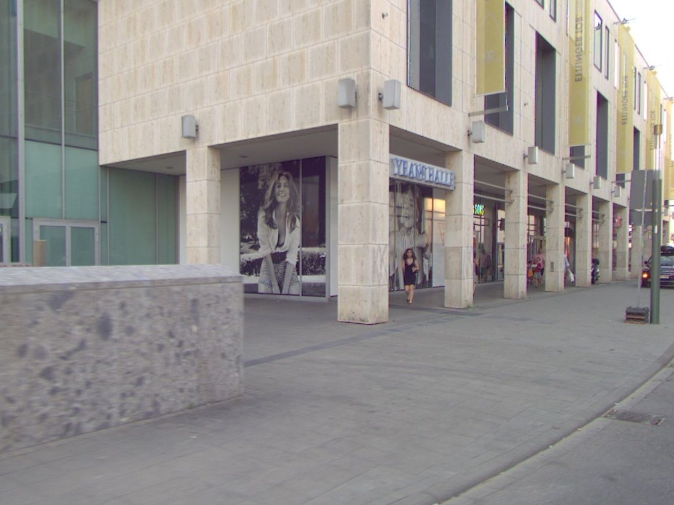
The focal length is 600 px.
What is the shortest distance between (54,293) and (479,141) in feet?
49.2

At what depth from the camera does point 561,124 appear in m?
25.1

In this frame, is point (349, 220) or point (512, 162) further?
point (512, 162)

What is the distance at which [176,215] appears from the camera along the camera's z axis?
68.5ft

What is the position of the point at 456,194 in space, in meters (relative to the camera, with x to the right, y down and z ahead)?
(3.22, -1.54, 17.15)

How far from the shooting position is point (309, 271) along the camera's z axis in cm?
1777

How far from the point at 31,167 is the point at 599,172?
81.2 feet

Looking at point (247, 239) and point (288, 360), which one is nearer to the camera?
point (288, 360)

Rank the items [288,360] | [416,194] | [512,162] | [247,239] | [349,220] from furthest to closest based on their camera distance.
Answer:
[416,194] > [512,162] > [247,239] > [349,220] > [288,360]

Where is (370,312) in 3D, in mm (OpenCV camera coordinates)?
(678, 1225, 12838)

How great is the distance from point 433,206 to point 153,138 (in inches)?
435

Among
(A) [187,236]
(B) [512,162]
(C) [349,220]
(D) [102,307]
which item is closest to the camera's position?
(D) [102,307]

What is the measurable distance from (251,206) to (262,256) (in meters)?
1.62

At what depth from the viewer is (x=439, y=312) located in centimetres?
1486

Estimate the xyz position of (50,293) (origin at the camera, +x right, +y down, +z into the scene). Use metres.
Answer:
(-2.31, 0.32, 4.57)

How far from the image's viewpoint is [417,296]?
1920 cm

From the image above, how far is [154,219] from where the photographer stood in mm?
20081

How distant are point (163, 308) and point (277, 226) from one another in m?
13.0

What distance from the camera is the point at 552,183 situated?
2555 centimetres

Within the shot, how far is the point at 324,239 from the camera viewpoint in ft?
57.4

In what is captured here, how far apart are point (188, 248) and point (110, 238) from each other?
4282 millimetres

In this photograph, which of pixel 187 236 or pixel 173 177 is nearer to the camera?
pixel 187 236

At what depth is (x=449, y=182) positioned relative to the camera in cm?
1644
